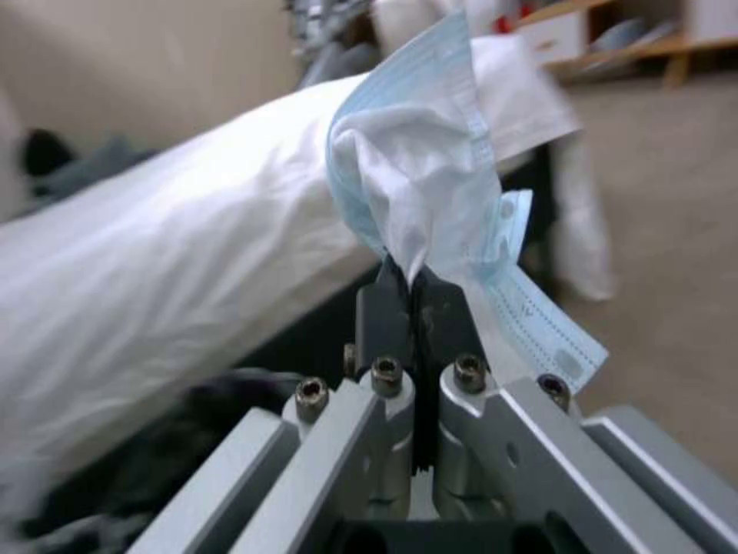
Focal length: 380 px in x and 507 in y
* **the pale blue face mask seen at (430, 153) depth (from camera):** 14 centimeters
* **Distance (the pale blue face mask seen at (430, 153), pixel (181, 295)):** 51 centimeters
* **pixel (78, 423) z distance from camera:** 53 centimeters
